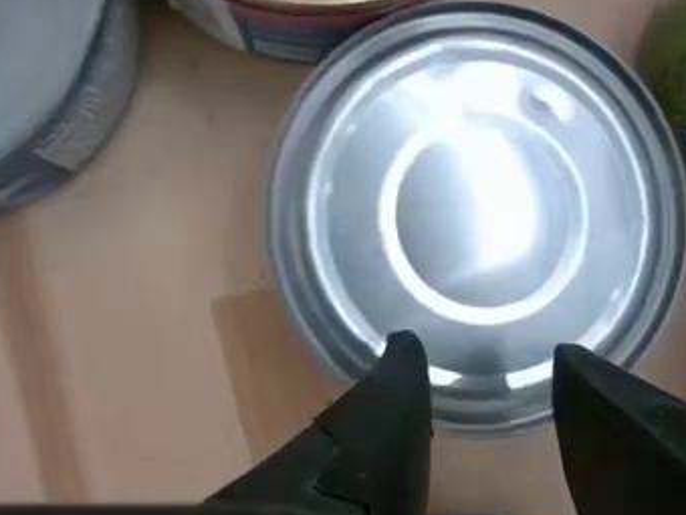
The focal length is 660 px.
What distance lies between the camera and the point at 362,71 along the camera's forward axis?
122 millimetres

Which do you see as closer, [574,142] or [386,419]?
[386,419]

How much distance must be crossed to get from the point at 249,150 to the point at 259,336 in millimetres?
42

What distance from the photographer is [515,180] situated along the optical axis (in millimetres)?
125

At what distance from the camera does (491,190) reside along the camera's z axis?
0.410ft

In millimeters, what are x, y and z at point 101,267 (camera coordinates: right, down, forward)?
(-52, 2, 152)

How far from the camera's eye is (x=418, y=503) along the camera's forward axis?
0.08 m

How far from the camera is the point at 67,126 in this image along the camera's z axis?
132 millimetres

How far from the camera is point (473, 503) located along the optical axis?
0.16m

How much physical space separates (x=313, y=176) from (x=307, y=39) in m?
0.03

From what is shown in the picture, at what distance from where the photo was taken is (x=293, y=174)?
4.86 inches

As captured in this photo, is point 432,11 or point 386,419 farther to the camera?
point 432,11

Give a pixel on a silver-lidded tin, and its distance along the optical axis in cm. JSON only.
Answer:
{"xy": [479, 211], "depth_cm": 12.5}

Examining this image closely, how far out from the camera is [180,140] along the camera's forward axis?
0.503 ft

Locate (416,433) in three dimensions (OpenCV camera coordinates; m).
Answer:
(0.009, 0.022, 0.080)

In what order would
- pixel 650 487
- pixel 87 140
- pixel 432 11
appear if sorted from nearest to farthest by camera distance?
pixel 650 487 < pixel 432 11 < pixel 87 140

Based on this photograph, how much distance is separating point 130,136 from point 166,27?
26mm

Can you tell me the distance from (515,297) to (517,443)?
5.2 centimetres
